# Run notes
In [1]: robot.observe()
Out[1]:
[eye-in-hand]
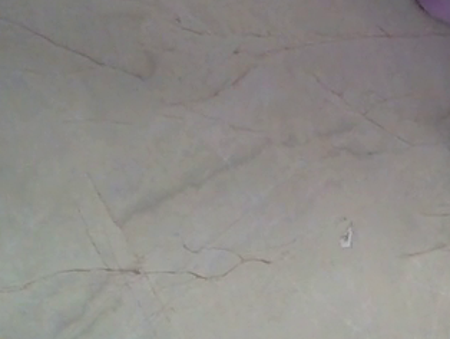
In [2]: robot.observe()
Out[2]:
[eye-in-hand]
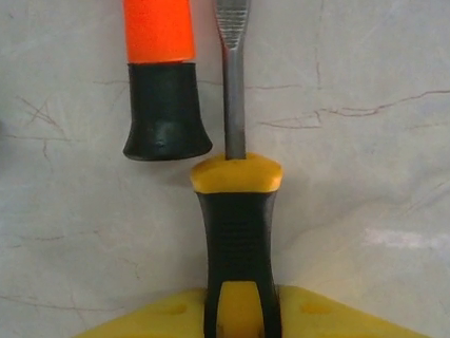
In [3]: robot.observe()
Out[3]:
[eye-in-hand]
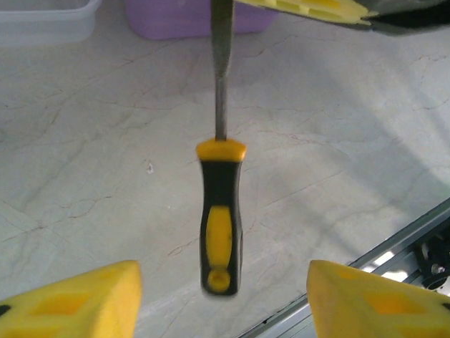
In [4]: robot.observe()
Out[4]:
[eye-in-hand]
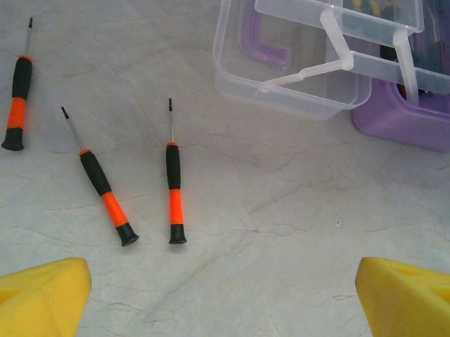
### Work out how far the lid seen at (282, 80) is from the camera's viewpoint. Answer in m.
about 0.254 m

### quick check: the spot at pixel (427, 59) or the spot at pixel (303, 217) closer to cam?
the spot at pixel (303, 217)

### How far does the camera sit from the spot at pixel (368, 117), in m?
about 0.292 m

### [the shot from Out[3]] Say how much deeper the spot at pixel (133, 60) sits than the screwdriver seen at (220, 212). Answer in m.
about 0.140 m

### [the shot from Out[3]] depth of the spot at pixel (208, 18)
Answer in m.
about 0.226 m

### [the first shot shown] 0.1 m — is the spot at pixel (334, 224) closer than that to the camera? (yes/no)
no

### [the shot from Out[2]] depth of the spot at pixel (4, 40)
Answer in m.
about 0.079 m

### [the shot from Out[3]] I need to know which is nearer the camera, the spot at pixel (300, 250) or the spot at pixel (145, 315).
the spot at pixel (145, 315)

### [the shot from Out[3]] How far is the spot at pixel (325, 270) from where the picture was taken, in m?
about 0.081 m

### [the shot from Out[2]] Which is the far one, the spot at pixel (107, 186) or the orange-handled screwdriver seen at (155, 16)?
the spot at pixel (107, 186)

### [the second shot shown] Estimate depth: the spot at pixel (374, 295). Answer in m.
about 0.092 m

